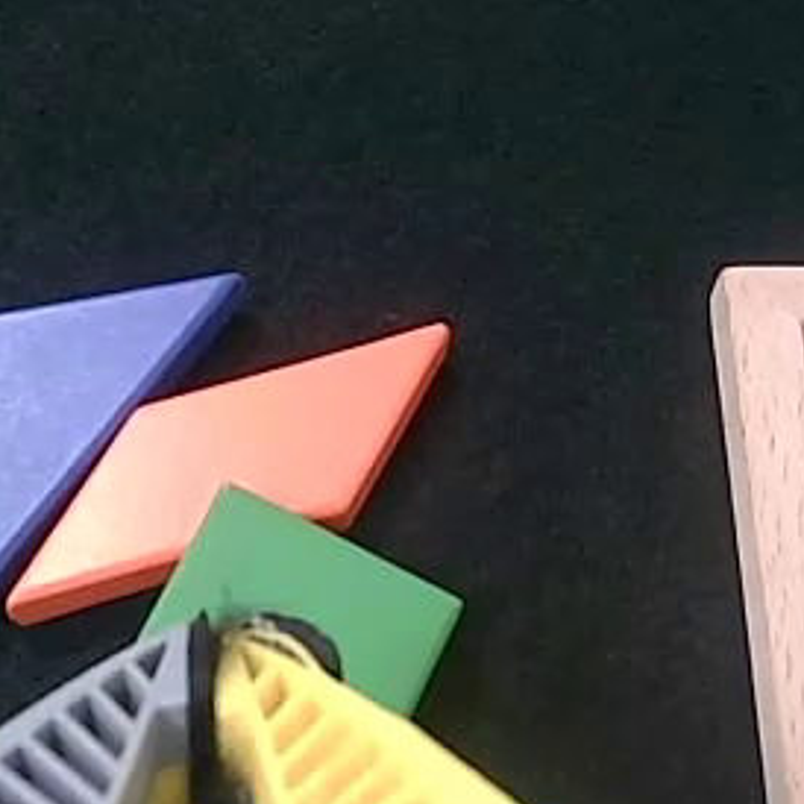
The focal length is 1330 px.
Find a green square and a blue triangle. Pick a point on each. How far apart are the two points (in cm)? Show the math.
Green square: at (253, 558), depth: about 17.0 cm
Blue triangle: at (39, 382), depth: about 18.9 cm
Offset in the image plane: about 3.8 cm
Depth offset = 18.9 - 17.0 = 1.9 cm
Straight-line distance = sqrt(offset in the image plane^2 + depth offset^2) = sqrt(3.8^2 + 1.9^2) = 4.2 cm
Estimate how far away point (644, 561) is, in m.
0.184
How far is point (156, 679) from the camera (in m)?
0.118
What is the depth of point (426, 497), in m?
0.189
